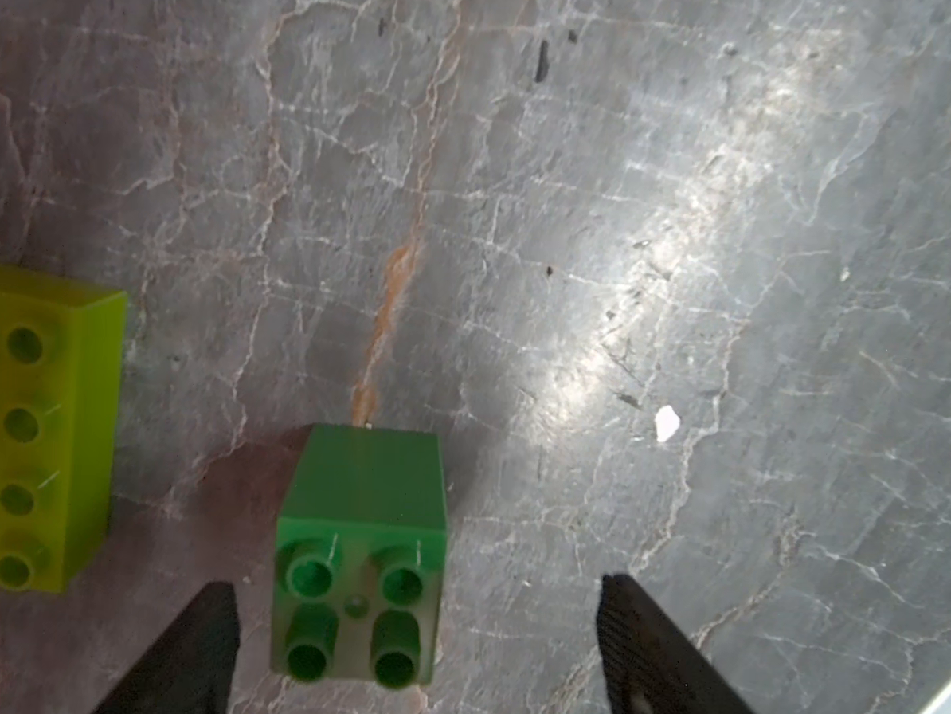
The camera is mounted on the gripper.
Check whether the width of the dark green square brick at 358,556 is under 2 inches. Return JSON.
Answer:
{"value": true}
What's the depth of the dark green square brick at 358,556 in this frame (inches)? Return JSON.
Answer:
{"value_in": 3.8}
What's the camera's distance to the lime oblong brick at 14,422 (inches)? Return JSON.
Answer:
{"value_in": 4.3}
